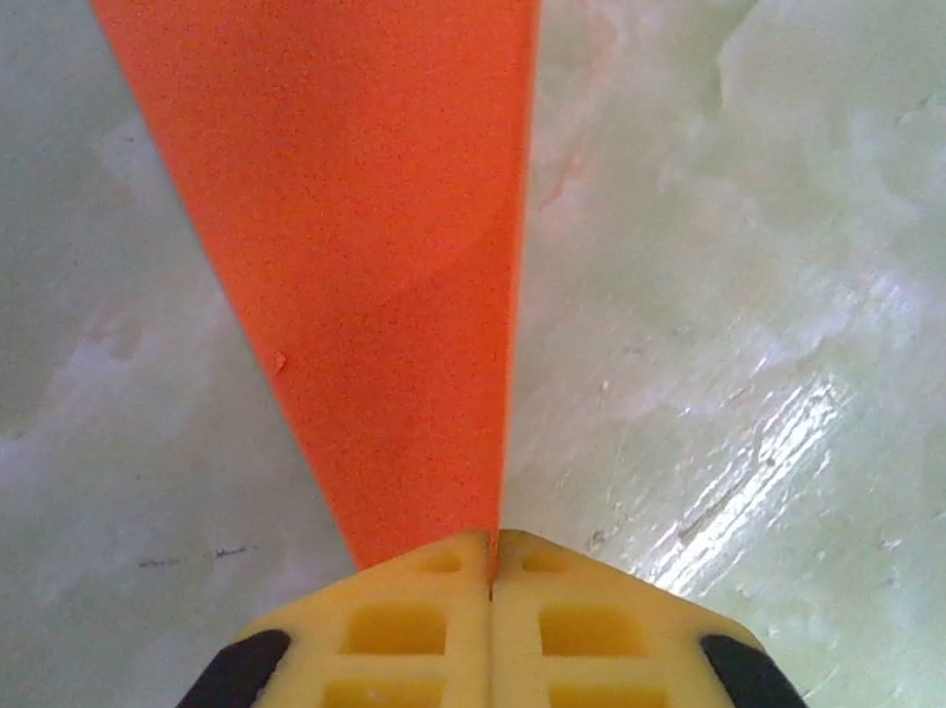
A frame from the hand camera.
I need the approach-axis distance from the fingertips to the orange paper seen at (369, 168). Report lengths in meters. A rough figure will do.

0.04

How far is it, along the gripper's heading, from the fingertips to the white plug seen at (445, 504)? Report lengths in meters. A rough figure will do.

not visible

